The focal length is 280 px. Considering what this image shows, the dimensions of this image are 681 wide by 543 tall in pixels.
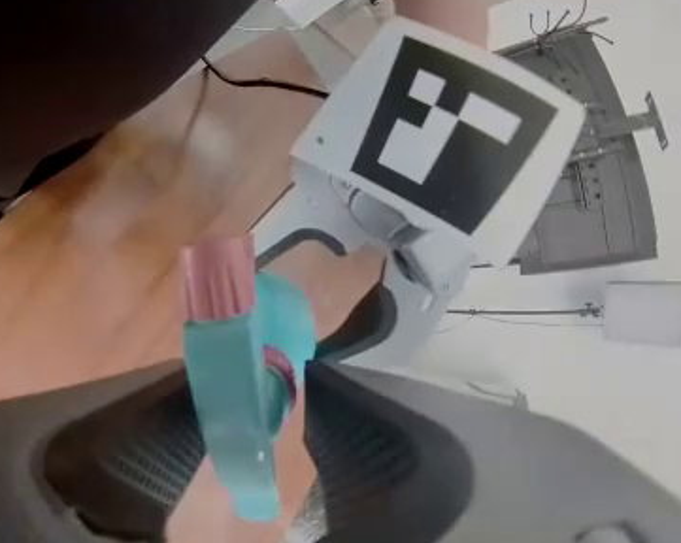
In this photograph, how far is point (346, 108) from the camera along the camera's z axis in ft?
0.278

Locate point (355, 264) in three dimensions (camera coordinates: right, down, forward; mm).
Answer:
(33, -14, 630)

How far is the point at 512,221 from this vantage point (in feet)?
0.302

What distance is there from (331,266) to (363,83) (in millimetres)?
473

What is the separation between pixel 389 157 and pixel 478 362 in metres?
1.748

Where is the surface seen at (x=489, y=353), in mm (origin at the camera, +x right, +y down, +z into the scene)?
(803, 448, 1541)

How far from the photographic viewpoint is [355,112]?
85mm

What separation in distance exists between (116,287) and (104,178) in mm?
115

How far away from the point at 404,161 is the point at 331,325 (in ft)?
1.554

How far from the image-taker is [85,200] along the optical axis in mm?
196

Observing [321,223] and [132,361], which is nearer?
[321,223]

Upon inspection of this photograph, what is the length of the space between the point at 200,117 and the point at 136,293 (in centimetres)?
24.3

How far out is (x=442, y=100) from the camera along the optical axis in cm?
7.6

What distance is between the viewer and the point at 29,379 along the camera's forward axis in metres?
0.154

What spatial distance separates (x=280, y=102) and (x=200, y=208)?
0.273 meters

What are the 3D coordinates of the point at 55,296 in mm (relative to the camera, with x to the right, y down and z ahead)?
(-248, 36, 177)

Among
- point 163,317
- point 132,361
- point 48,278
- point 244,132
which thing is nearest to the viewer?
point 48,278

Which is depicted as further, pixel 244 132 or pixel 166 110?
pixel 244 132

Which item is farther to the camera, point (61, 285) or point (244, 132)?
point (244, 132)

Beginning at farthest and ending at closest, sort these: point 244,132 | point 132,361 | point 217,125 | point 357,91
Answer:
point 244,132
point 217,125
point 132,361
point 357,91

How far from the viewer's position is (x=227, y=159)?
34.9cm

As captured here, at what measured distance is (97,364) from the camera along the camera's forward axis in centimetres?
21.1

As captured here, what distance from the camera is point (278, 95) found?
444 millimetres
